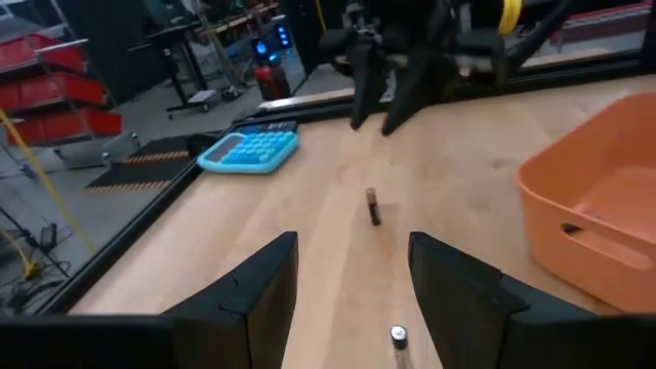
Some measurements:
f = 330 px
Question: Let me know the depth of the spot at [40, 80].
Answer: I'd say 3015 millimeters.

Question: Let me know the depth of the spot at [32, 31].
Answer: I'd say 2903 millimeters.

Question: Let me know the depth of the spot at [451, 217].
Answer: I'd say 343 millimeters.

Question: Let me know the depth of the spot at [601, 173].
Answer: I'd say 319 millimeters.

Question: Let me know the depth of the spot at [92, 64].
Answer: I'd say 3417 millimeters.

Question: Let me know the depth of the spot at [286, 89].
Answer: I'd say 3621 millimeters.

